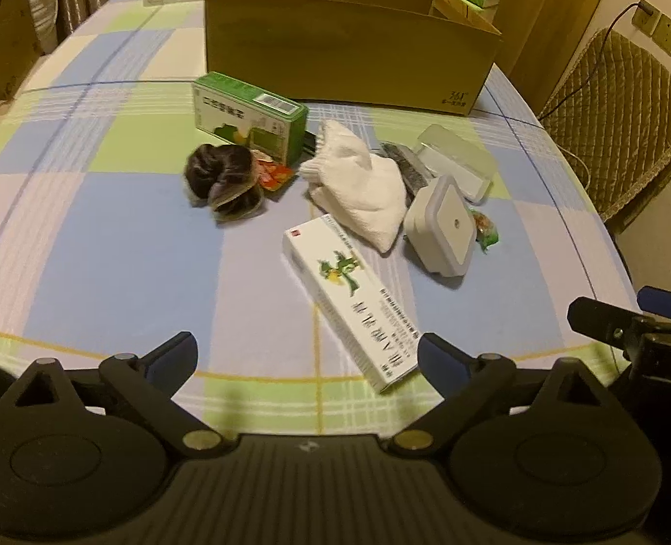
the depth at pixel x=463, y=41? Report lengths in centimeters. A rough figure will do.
~33 centimeters
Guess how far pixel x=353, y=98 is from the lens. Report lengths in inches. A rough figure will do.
~15 inches
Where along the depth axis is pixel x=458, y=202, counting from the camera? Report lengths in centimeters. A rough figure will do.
~28 centimeters
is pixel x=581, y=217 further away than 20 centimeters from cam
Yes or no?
yes
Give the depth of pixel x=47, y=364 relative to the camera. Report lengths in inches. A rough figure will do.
~3 inches
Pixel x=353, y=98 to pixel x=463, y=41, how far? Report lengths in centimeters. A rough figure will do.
~15 centimeters
